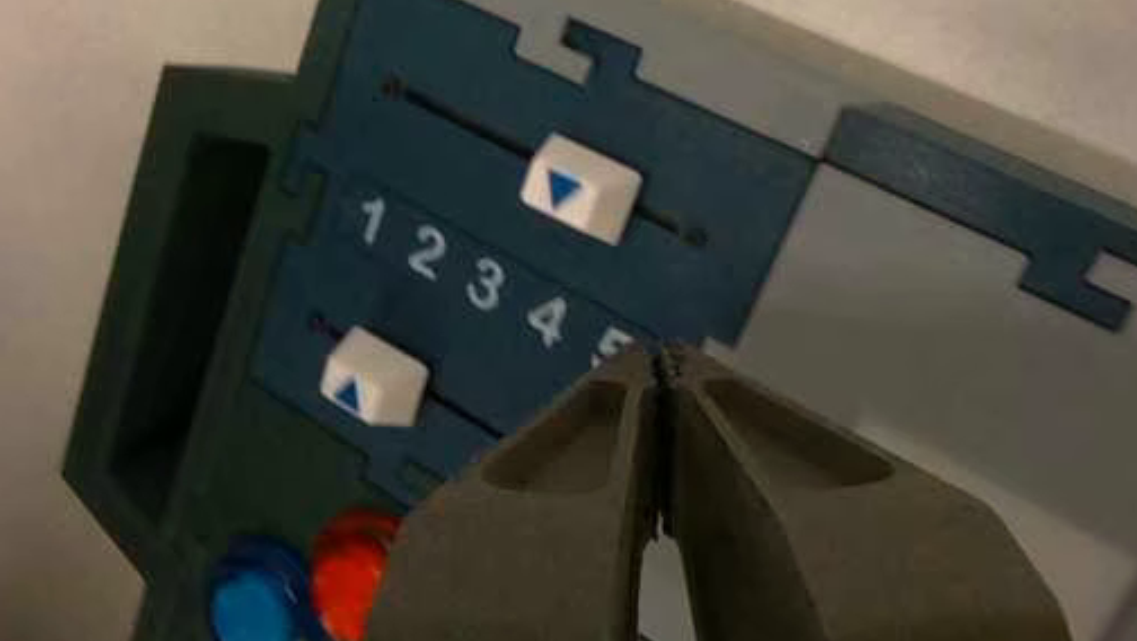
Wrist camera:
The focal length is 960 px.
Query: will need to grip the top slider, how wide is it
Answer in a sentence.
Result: That'd be about 2.0 centimetres.
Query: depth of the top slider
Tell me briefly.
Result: Around 16.7 centimetres.
